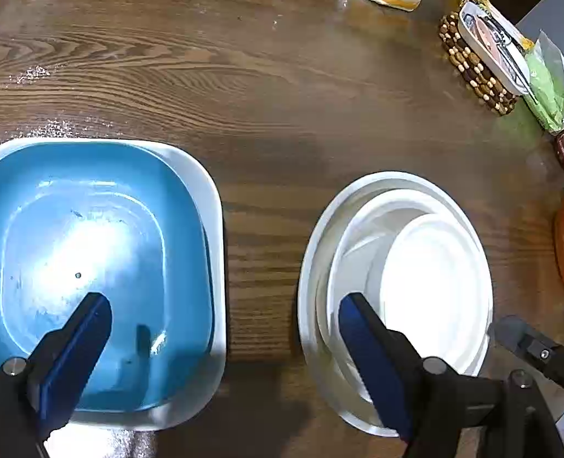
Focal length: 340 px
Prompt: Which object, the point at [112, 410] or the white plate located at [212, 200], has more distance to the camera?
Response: the white plate located at [212, 200]

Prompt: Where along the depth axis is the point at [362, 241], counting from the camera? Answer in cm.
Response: 15.9 centimetres.

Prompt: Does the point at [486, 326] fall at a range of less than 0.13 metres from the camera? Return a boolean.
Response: false

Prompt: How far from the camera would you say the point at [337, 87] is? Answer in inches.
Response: Close to 10.5 inches.

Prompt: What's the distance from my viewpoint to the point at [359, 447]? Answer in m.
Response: Somewhere near 0.189 metres.

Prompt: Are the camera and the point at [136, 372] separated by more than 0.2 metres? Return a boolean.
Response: false

